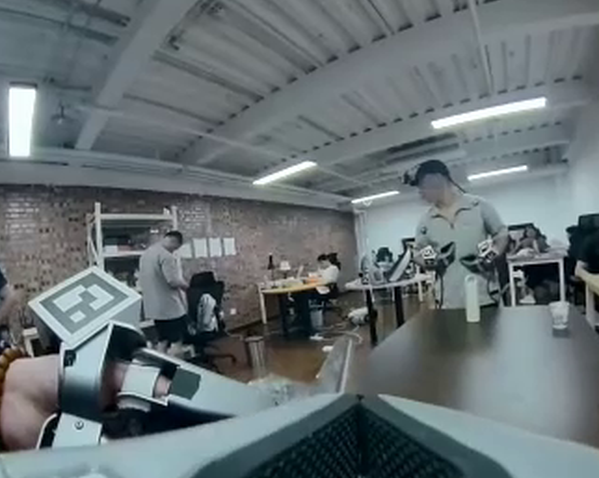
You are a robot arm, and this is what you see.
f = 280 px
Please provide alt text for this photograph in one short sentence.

A wide-angle view shows people standing and sitting in a workspace with desks and long ceiling lights.

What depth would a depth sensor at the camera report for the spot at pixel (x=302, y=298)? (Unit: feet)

14.8ft

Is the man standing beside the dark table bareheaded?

No, he is wearing a dark cap.

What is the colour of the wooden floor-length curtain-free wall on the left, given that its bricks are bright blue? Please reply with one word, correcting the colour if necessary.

Brown

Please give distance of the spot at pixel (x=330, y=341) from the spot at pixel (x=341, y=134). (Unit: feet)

10.4ft

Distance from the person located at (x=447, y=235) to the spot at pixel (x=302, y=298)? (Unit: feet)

11.0ft

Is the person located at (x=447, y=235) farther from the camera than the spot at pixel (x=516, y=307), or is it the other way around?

The person located at (x=447, y=235)

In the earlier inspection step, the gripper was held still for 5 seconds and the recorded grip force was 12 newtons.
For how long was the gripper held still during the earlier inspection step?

The gripper was held still for 5 seconds.

